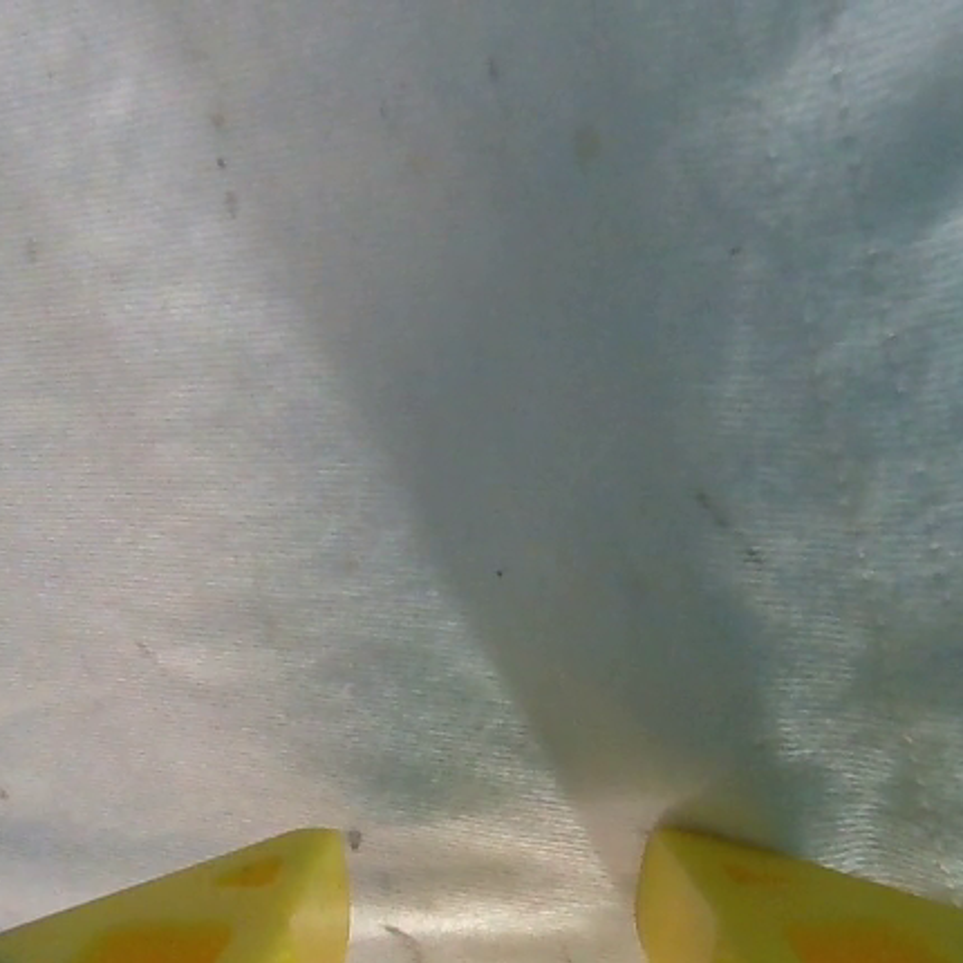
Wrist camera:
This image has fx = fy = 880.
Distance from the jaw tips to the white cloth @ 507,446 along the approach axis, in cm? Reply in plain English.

The white cloth @ 507,446 lies ahead of the gripper tips, along the gripper axis, by 1 cm.

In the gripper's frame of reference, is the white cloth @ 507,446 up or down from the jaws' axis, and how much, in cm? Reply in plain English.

For the arm to point straight at the white cloth @ 507,446, its up/down shift in the end effector's frame is 4 cm up.

